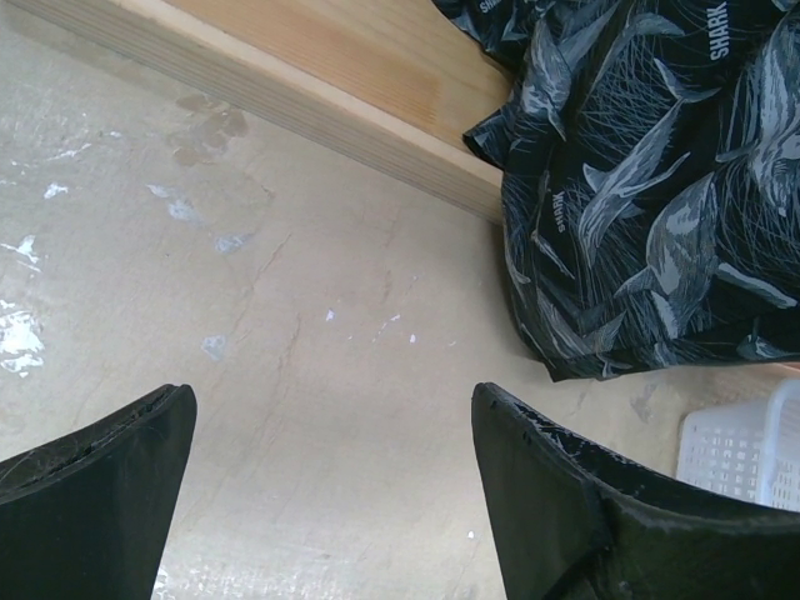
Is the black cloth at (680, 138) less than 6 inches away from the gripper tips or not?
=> Nope
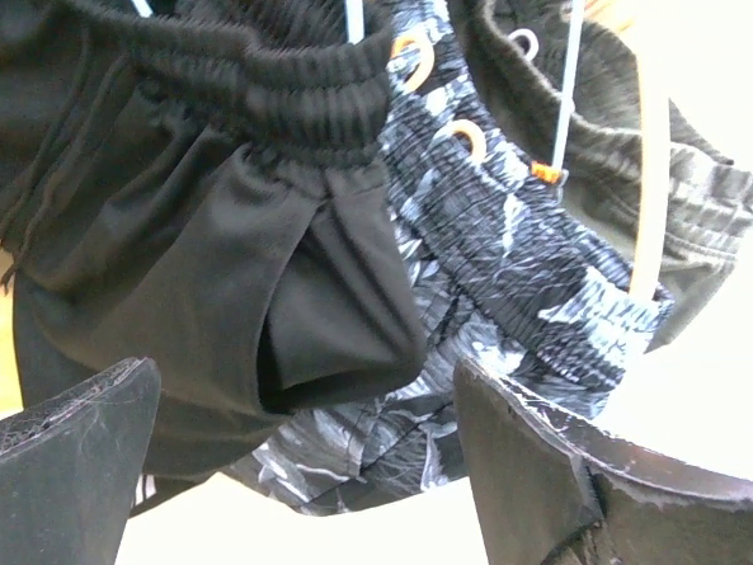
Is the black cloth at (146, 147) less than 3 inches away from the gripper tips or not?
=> Nope
